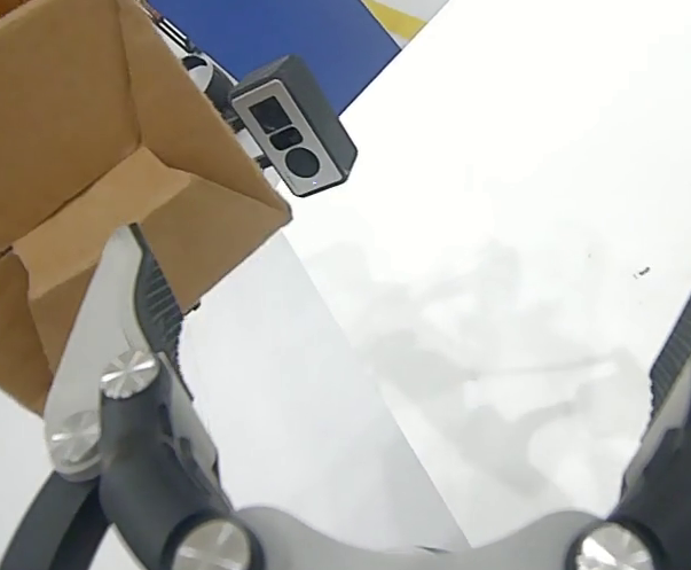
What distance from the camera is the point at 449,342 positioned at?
44.2 centimetres

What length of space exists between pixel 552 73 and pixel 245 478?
1251 millimetres

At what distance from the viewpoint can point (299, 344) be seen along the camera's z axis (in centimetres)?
157.9

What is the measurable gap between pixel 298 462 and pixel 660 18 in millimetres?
1204

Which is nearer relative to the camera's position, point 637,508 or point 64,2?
point 637,508

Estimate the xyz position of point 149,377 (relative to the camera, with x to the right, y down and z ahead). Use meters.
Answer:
(-0.028, 0.014, 0.088)

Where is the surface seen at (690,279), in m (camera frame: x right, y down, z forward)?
(0.232, -0.001, 0.343)

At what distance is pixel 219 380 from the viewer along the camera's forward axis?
5.648 ft

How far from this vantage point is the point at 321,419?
4.603ft

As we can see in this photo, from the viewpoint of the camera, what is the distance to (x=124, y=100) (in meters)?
0.14

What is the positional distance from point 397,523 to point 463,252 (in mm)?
833

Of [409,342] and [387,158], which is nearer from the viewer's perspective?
[409,342]

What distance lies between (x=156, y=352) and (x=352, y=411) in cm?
129.3

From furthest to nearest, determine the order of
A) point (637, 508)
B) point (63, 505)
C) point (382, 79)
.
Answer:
point (382, 79), point (63, 505), point (637, 508)

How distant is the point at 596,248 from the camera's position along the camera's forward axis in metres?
0.39

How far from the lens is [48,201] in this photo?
5.75 inches

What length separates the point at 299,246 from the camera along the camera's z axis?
622mm

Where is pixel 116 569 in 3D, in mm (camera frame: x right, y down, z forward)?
(-617, 785, 1688)

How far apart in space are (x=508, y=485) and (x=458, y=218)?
0.23 m

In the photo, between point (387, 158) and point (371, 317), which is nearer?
point (371, 317)

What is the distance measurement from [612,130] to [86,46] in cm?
42.6

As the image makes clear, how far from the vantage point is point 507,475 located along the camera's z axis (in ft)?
1.21

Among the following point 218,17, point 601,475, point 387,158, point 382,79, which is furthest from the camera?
point 218,17
